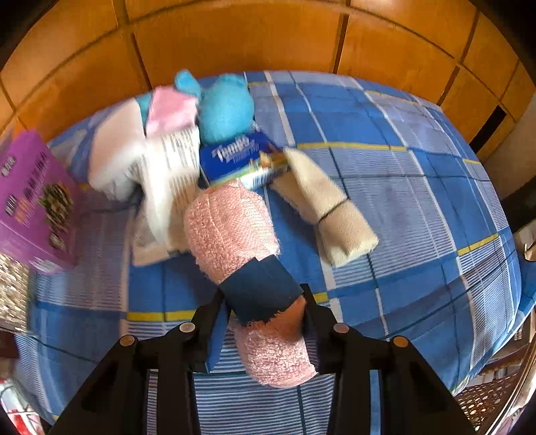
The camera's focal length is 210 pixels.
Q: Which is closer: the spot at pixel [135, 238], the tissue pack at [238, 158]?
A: the spot at pixel [135, 238]
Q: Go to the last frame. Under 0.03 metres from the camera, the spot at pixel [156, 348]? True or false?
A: false
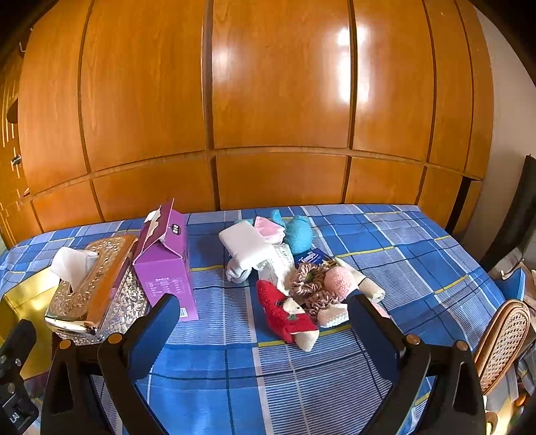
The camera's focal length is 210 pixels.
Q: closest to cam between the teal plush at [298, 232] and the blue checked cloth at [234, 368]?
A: the blue checked cloth
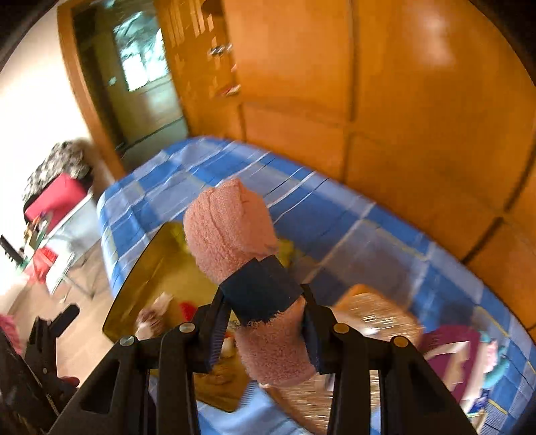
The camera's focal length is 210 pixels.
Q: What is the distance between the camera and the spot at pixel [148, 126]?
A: around 2.705 metres
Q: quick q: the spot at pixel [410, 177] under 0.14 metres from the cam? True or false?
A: false
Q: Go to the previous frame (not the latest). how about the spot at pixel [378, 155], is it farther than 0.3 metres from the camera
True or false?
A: true
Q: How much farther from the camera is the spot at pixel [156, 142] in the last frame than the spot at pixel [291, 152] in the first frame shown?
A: 2.582 metres
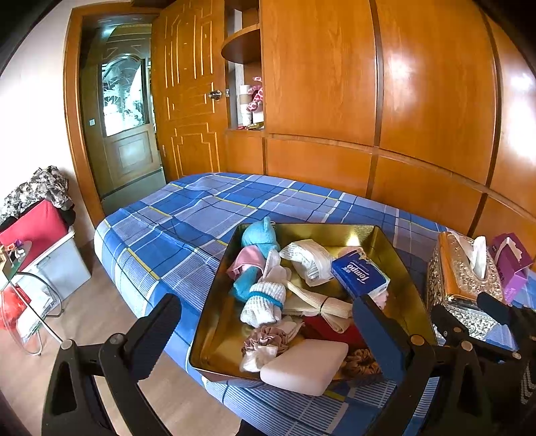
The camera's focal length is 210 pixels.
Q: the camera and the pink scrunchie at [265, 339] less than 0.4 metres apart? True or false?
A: true
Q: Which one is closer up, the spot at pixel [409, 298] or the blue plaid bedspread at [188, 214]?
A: the spot at pixel [409, 298]
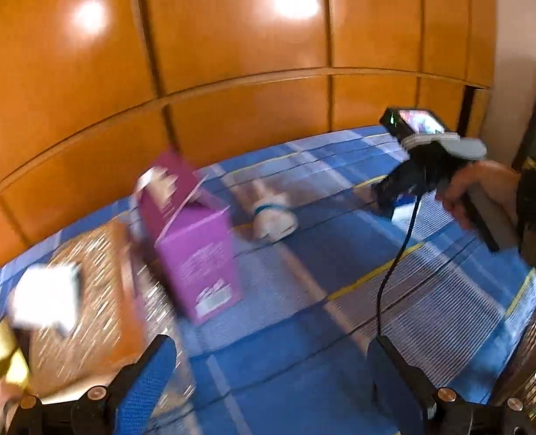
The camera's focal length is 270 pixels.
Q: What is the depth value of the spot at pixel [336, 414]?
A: around 0.172 metres
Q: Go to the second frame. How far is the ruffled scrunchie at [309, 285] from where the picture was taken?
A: around 0.290 metres
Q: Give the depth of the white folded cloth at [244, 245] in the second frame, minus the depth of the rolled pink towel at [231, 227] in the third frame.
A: 0.204 metres
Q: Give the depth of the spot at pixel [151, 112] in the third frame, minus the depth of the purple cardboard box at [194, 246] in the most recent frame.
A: 2.406 metres
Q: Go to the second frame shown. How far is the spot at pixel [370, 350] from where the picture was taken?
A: around 0.072 metres
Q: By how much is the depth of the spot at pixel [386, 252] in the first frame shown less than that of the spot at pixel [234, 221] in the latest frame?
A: 0.224 metres
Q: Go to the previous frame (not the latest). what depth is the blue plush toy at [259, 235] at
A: around 0.332 metres
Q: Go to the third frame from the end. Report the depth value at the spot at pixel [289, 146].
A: around 0.546 metres
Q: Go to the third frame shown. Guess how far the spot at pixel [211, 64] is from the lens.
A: around 0.970 metres
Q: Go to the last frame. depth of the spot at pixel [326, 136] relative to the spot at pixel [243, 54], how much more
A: around 0.163 metres
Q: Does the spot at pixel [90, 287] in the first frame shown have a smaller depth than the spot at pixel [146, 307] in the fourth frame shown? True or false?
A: true
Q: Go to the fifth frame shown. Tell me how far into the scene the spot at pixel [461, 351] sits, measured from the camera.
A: around 0.196 metres
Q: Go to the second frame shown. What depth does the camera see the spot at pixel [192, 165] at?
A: around 0.483 metres
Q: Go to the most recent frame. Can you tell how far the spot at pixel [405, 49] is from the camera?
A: around 0.606 metres
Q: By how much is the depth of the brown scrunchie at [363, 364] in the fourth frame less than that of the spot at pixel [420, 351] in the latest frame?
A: 0.035 metres
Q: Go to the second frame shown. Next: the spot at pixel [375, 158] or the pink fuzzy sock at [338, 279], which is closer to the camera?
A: the pink fuzzy sock at [338, 279]
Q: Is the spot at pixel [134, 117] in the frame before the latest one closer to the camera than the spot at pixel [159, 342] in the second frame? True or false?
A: false
